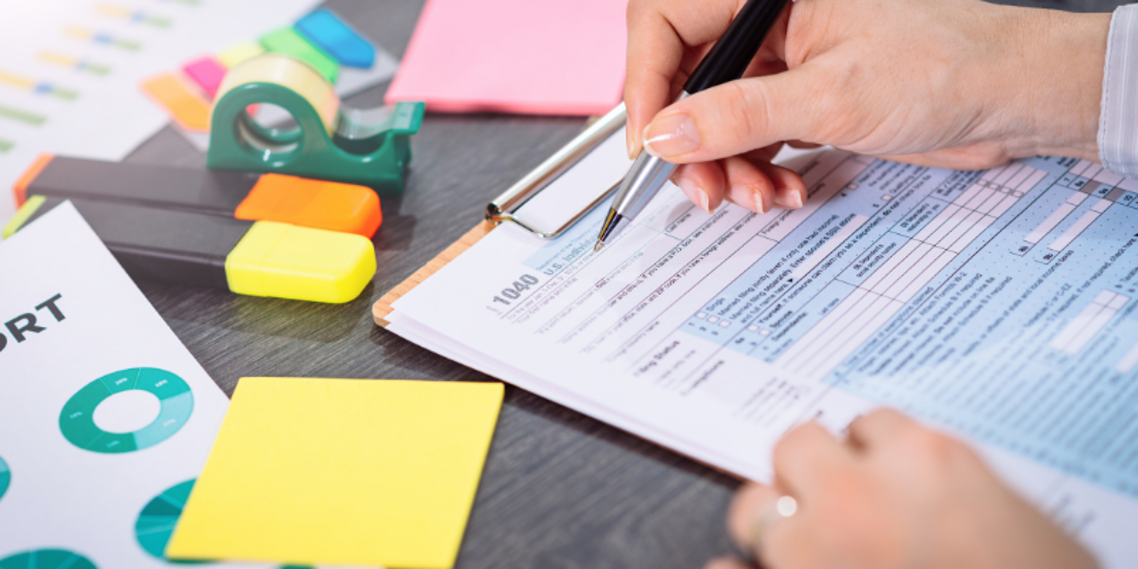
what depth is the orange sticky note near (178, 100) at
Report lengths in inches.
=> 15.6 inches.
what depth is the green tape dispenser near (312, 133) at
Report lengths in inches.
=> 13.1 inches.
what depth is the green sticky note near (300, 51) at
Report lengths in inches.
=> 16.1 inches.
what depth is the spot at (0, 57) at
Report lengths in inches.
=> 17.0 inches.
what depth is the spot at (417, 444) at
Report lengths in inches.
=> 10.3 inches.
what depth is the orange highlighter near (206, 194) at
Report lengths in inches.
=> 12.9 inches.
